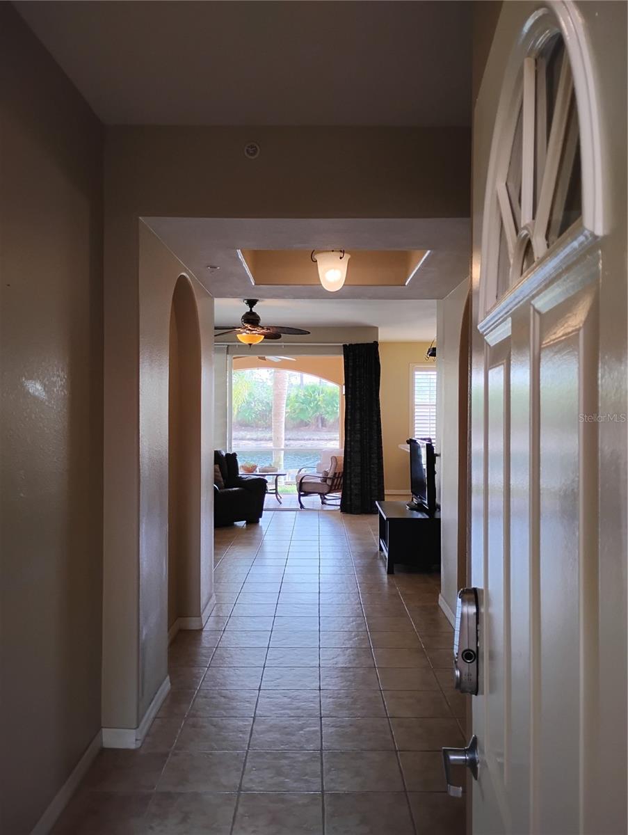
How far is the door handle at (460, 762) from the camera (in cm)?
114.1
